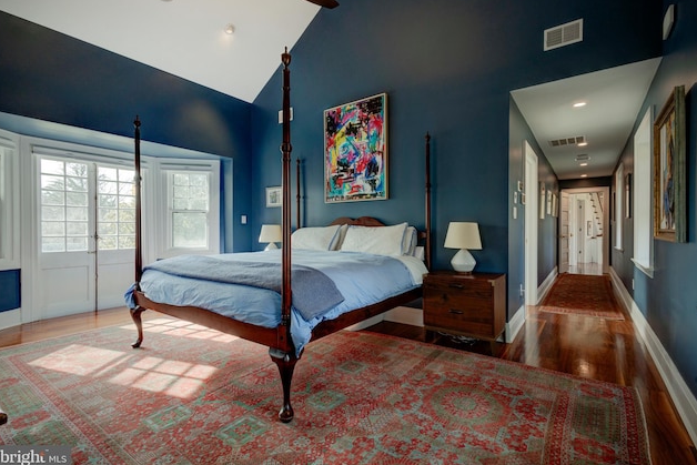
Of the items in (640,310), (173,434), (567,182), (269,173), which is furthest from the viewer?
(567,182)

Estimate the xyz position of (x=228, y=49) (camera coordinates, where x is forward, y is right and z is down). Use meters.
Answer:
(4.59, -1.62, -2.47)

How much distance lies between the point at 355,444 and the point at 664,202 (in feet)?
8.36

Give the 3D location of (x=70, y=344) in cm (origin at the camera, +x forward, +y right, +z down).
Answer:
(305, -249, 101)

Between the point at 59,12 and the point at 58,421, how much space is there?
12.4 feet

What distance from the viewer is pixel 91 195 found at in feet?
14.6

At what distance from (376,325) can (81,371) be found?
2.58 metres

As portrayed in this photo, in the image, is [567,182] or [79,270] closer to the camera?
[79,270]

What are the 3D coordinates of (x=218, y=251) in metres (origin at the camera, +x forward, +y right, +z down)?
(5.32, -2.04, 0.30)

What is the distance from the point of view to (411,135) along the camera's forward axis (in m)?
3.84

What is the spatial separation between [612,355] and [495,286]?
1.09 meters

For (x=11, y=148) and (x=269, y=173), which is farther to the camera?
(x=269, y=173)

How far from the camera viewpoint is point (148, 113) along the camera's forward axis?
4.27 m

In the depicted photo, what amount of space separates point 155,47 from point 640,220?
19.5 ft

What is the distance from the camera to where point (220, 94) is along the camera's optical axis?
515 cm

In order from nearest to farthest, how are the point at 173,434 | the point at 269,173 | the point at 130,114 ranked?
the point at 173,434, the point at 130,114, the point at 269,173

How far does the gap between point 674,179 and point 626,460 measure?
1613 millimetres

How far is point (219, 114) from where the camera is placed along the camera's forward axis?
513cm

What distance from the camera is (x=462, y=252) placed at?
3238 millimetres

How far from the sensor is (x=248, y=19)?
4330mm

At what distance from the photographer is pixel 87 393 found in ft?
7.02

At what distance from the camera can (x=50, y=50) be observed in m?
3.46

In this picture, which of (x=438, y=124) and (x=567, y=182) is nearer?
(x=438, y=124)
